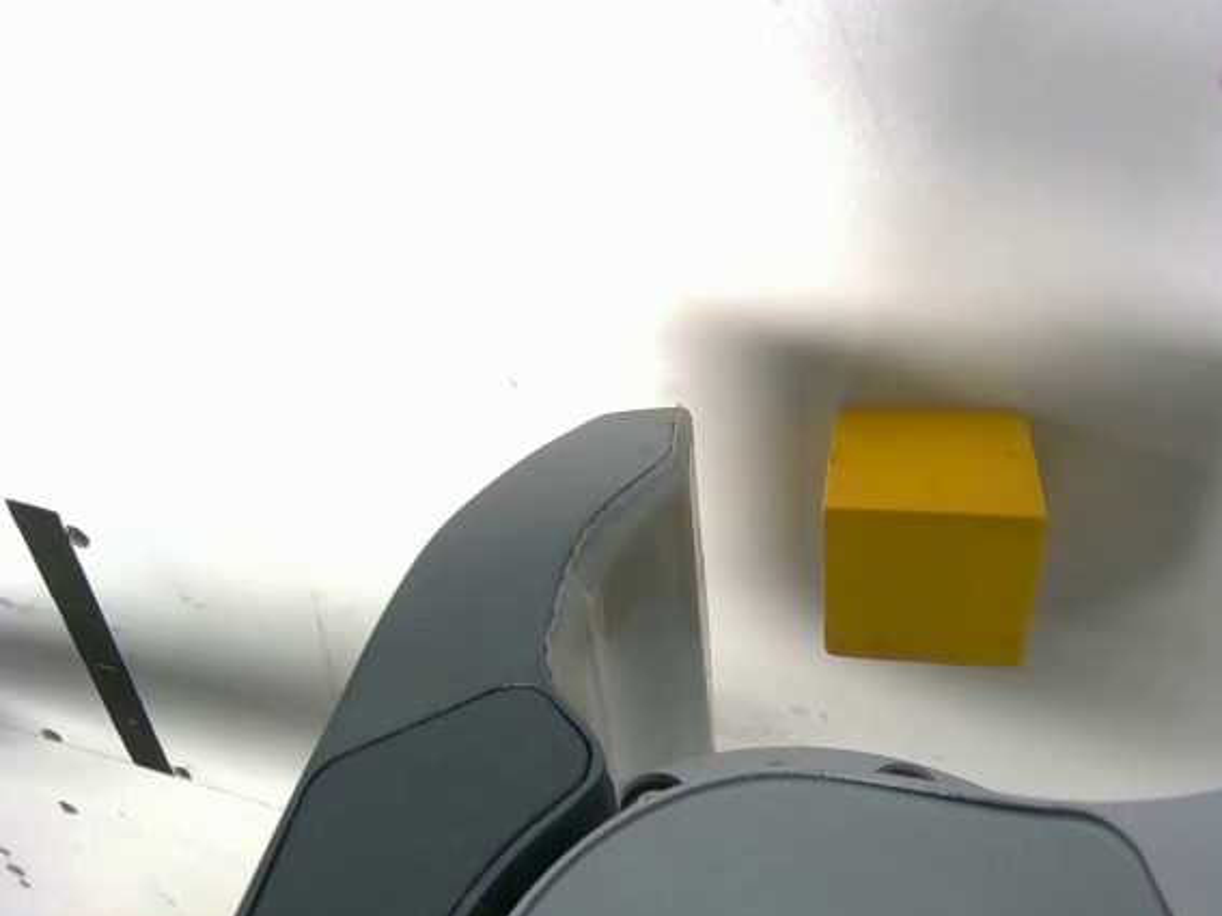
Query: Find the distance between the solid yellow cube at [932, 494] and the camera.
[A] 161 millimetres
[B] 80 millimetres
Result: A
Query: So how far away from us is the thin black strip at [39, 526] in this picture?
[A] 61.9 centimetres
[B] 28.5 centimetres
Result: B
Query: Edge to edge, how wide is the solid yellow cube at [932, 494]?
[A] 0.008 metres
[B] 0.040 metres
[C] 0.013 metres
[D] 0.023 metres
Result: B
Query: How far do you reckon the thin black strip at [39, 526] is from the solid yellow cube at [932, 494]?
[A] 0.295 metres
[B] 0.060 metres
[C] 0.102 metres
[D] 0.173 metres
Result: A
